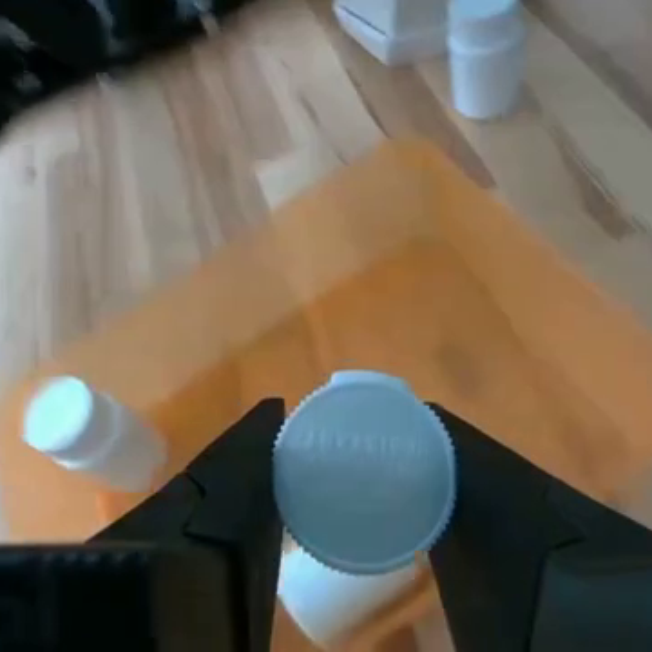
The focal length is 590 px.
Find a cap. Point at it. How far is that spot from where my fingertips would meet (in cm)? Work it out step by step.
Where the fingertips would meet: at (357, 434), depth ≈ 11.0 cm
Cap: at (364, 455), depth ≈ 8.3 cm
Forward = object depth - fingertip depth = 8.3 - 11.0 = -2.7 cm
Right of the fingertips ≈ -0.1 cm
Down from the fingertips ≈ -0.2 cm
Distance = √(forward² + right² + down²) = √((-2.7)² + (-0.1)² + (-0.2)²) = 2.7 cm
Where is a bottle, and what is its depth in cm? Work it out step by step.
Location: (486, 35)
Opposite edges: (450, 59), (524, 59)
Size in the image = 524 - 450 = 74 px
Real size ≈ 4.3 cm
Distance = focal length × real size / size in the image = 590 × 4.3 / 74 = 34.3 cm
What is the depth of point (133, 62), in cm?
53.3
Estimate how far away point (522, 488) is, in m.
0.073
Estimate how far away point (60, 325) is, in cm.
39.5
